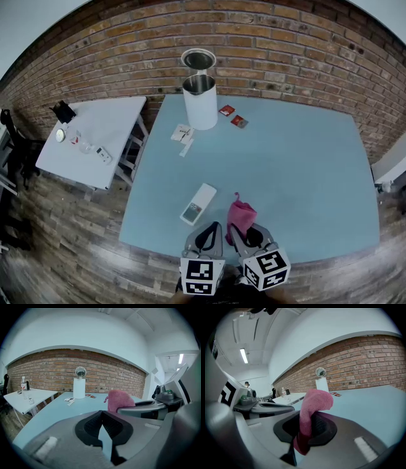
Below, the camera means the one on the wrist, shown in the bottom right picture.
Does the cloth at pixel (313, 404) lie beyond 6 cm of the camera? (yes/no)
Yes
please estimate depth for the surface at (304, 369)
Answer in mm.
939 mm
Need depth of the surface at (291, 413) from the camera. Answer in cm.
8.0 cm
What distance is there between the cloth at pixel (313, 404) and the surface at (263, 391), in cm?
390.4 cm
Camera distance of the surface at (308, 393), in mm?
113 mm
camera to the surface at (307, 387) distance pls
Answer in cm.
99.5 cm
